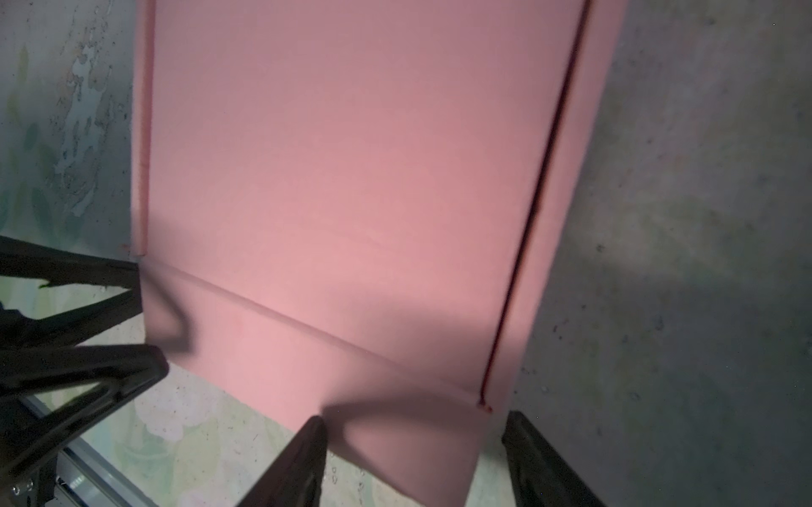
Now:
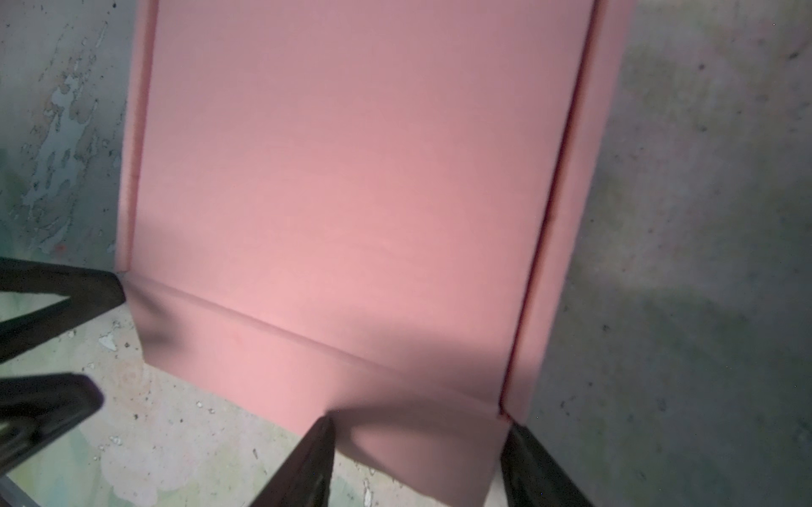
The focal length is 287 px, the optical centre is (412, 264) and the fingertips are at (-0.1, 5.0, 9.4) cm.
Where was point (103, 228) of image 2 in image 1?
[124, 189]
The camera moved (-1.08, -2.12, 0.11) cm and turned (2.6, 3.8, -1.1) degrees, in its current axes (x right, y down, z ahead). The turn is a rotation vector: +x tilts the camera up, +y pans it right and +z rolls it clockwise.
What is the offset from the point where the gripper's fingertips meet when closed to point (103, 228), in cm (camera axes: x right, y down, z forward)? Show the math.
In image 1: (124, 189)
Lens distortion: small
Without the rotation = (124, 189) rotated by (-2.6, -3.8, 1.1) degrees = (88, 192)
Disparity in y = 192 − 228 = -36 px
Pixels from centre = 192 − 264 = -72 px
Depth = (focal length × move down − pixels from centre × move ahead) / disparity = (287 × (-2.12) − (-72) × 0.11) / (-36) = (-608.44 − (-7.92)) / (-36) = -600.52 / (-36) = 16.7 cm
Right of the camera ≈ -18.1 cm
Down from the camera ≈ -2.0 cm
Offset = (right, down, depth) − fingertips = (-18.1, -2.0, 16.7) − (-0.1, 5.0, 9.4) = (-18.0, -7.0, 7.3) cm
Between the fingers? no
